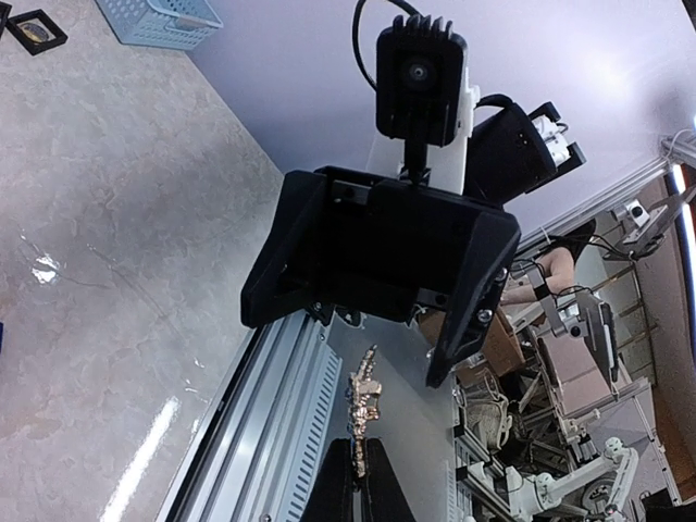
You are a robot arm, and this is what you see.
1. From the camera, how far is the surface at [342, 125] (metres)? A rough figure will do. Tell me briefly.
Close to 0.69 metres.
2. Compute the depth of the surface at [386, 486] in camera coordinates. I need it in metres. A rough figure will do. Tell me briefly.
0.07 metres, roughly.
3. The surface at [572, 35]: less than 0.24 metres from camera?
no
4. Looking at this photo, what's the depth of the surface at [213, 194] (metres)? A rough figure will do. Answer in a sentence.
The surface at [213, 194] sits about 0.49 metres away.
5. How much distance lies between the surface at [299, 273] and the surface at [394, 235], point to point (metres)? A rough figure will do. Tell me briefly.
Approximately 0.05 metres.
